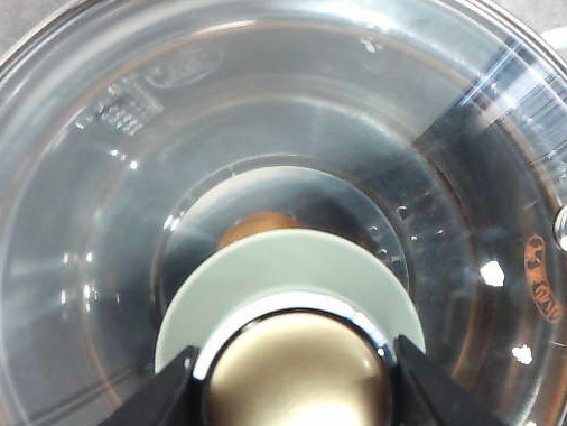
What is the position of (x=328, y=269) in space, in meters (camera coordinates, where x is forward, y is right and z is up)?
(0.114, 0.010, -0.013)

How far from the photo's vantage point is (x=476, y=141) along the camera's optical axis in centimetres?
19.2

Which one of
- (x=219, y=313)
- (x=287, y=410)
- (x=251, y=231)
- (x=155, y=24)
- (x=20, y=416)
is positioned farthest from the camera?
(x=251, y=231)

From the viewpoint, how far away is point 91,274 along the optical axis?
0.231m

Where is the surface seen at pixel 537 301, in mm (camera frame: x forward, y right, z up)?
(196, 100, -35)

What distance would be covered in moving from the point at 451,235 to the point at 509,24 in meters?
0.110

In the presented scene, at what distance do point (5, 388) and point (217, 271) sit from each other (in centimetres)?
11.3

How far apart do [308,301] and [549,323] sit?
0.456 feet

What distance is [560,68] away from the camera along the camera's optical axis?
0.160 meters

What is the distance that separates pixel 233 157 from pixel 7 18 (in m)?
0.162

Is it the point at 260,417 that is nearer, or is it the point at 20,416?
the point at 260,417

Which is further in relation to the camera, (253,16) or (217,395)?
(253,16)

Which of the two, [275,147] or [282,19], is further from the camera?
[275,147]

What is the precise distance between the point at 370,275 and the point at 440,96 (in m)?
0.096

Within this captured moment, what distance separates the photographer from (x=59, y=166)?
18.6cm

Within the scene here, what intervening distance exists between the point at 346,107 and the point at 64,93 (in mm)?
120

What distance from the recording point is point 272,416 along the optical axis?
0.087 metres

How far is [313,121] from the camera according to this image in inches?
9.56

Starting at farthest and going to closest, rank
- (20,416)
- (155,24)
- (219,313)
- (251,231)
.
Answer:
(251,231)
(20,416)
(155,24)
(219,313)

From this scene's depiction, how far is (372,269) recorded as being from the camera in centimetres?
12.0

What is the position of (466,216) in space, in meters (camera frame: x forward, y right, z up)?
(0.235, 0.086, -0.002)

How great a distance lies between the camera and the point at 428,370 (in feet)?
0.284

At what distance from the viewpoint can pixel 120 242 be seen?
239 millimetres
